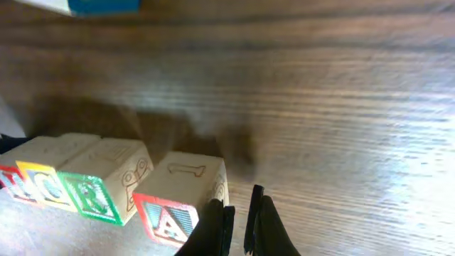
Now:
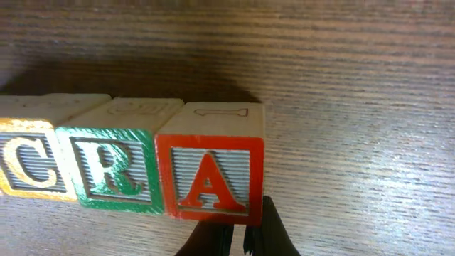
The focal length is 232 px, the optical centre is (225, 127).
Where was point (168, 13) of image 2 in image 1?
[108, 81]
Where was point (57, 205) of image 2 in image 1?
hidden
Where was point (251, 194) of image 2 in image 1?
moved
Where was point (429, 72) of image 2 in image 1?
[296, 121]
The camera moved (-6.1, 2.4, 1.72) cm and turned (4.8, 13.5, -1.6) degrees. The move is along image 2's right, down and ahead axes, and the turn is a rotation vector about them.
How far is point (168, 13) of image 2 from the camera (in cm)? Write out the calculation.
Match in image 1: (108, 81)
Lens distortion: small
Without the rotation = (108, 81) rotated by (-4.8, -13.5, 1.6) degrees = (33, 90)
Disparity in x = 33 − 168 = -135 px
Pixels from centre = 33 − 225 = -192 px
Depth = (focal length × move right − pixels from centre × move ahead) / disparity = (232 × (-6.1) − (-192) × 1.72) / (-135) = (-1415.2 − (-330.24)) / (-135) = -1084.96 / (-135) = 8.0 cm
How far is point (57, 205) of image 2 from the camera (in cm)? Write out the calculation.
Match in image 1: hidden, so can't triangulate
Depth ≈ 12.5 cm
